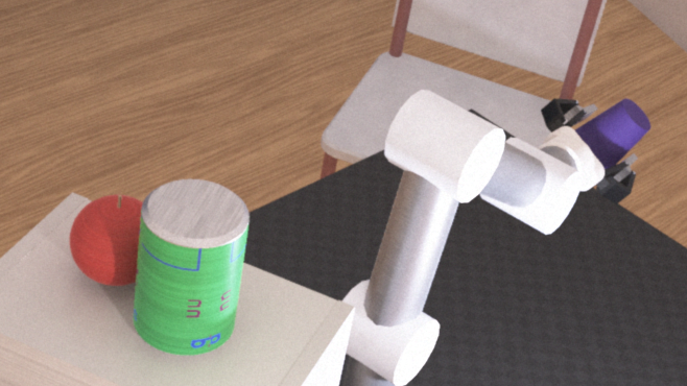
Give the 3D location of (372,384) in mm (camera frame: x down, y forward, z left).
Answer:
(195, 1326, -29)

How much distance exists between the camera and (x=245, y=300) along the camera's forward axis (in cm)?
99.7

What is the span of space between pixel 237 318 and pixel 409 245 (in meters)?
0.30

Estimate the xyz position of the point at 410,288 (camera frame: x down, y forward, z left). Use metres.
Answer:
(0.092, 1.262, -0.065)

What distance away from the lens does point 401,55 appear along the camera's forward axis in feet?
9.27

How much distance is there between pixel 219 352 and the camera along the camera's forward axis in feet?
3.11

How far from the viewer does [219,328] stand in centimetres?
93.3

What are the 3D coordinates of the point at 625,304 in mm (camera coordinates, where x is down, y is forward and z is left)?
(146, 1706, -371)

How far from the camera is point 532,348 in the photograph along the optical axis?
1.61 metres

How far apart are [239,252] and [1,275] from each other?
198 mm

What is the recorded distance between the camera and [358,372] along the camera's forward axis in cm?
132.7

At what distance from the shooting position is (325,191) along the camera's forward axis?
5.912 ft

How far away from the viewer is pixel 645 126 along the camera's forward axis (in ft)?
5.32

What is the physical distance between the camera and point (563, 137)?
149.9 centimetres
